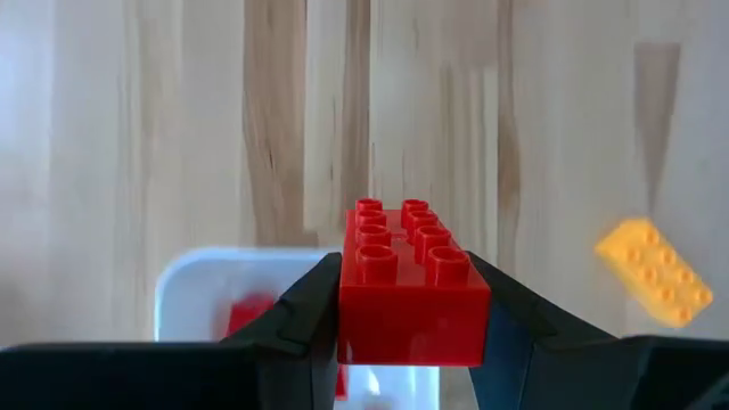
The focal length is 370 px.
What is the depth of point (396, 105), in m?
0.26
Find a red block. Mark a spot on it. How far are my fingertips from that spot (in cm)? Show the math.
Where the fingertips would meet: pixel (401, 273), depth ~ 11.0 cm
Red block: pixel (414, 302), depth ~ 7.6 cm
Ahead = object depth - fingertip depth = 7.6 - 11.0 = -3.4 cm
Right of the fingertips ~ 0.0 cm
Down from the fingertips ~ 0.0 cm
Distance = sqrt(ahead**2 + right**2 + down**2) = sqrt((-3.4)**2 + 0.0**2 + 0.0**2) = 3.4 cm
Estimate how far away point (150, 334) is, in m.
0.25
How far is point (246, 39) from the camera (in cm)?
25.7
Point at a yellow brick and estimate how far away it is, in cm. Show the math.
Pixel: (662, 280)
Opposite edges: (631, 293), (676, 253)
Span in the image = sqrt((676 - 631)**2 + (293 - 253)**2) = 60 px
Real span ~ 3.6 cm
Distance from the camera = focal length * real span / span in the image = 370 * 3.6 / 60 = 22.2 cm
